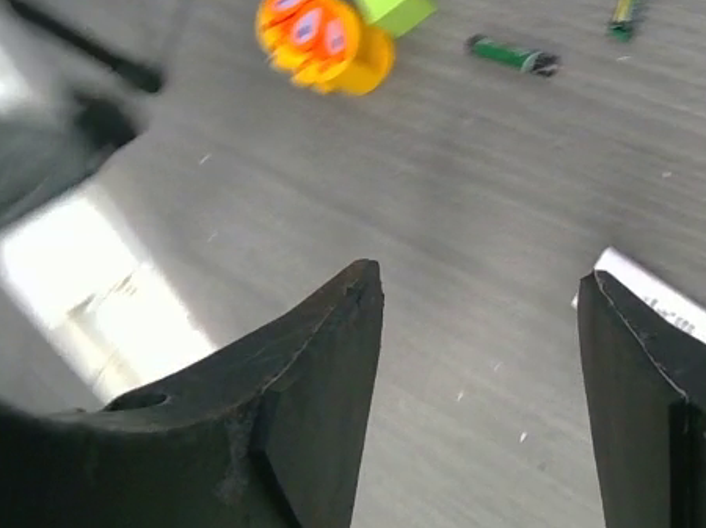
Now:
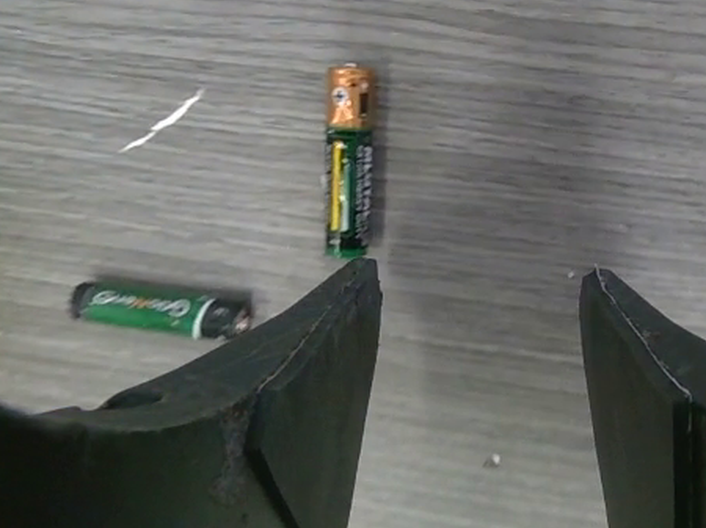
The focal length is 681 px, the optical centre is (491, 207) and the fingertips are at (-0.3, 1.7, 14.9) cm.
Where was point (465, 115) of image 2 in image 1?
out of view
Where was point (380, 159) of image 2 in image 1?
out of view
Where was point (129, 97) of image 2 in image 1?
out of view
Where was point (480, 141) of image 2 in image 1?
out of view
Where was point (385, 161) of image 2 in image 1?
out of view
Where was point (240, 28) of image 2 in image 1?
out of view
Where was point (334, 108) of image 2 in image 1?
out of view
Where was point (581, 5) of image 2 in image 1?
out of view
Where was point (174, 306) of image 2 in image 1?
[519, 50]
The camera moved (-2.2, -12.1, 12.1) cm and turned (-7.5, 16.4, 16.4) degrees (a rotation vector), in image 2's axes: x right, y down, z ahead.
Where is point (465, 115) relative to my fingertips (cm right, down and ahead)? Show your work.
In image 1: out of view, so can't triangulate
Depth by eye ≈ 15.4 cm
Right of the camera = (x − centre x) × depth ÷ focal length = (465 − 491) × 15.4 ÷ 681 = -0.6 cm
Down from the camera = (y − centre y) × depth ÷ focal length = (115 − 207) × 15.4 ÷ 681 = -2.1 cm
From the fingertips = (right, down, depth) − fingertips = (-0.6, -2.1, 15.4) − (-0.3, 1.7, 14.9) = (-0.3, -3.8, 0.5) cm
If I closed now, would that point be between the fingertips? no
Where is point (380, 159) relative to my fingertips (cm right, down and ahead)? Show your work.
In image 1: out of view, so can't triangulate
Depth by eye ≈ 15.8 cm
Right of the camera = (x − centre x) × depth ÷ focal length = (380 − 491) × 15.8 ÷ 681 = -2.6 cm
Down from the camera = (y − centre y) × depth ÷ focal length = (159 − 207) × 15.8 ÷ 681 = -1.1 cm
From the fingertips = (right, down, depth) − fingertips = (-2.6, -1.1, 15.8) − (-0.3, 1.7, 14.9) = (-2.3, -2.8, 0.9) cm
If I closed now, would that point be between the fingertips? no
